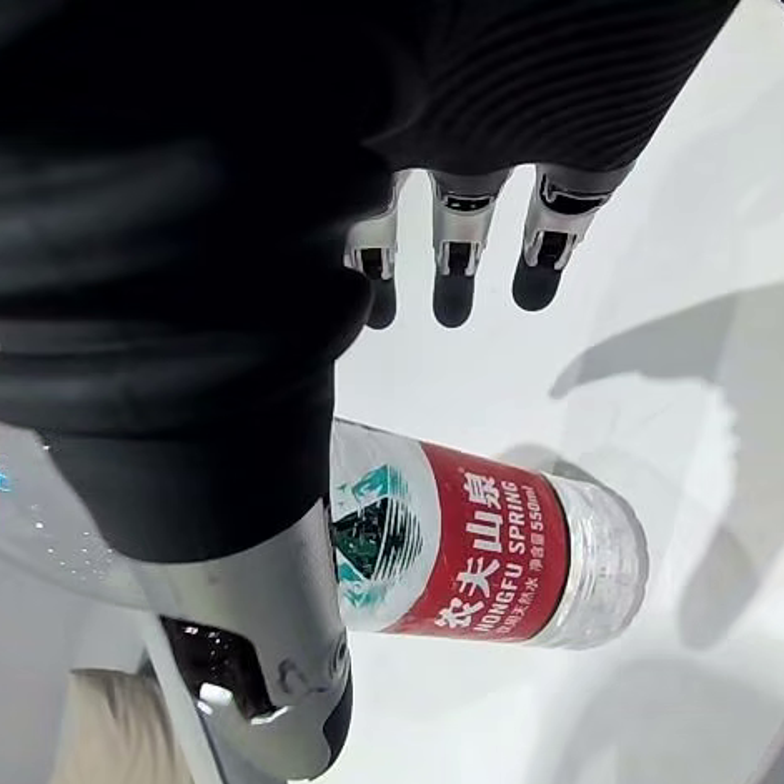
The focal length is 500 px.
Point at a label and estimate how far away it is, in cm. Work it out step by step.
Position in the image: (498, 575)
Endpoints: (470, 637), (501, 465)
Apparent span = √((501 - 470)² + (637 - 465)²) = 175 px
Physical span ≈ 5.3 cm
Depth = focal length · physical span / apparent span = 500 · 5.3 / 175 = 15.1 cm
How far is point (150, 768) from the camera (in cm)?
75.8
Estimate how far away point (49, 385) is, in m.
0.046
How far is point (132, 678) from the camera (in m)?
0.830
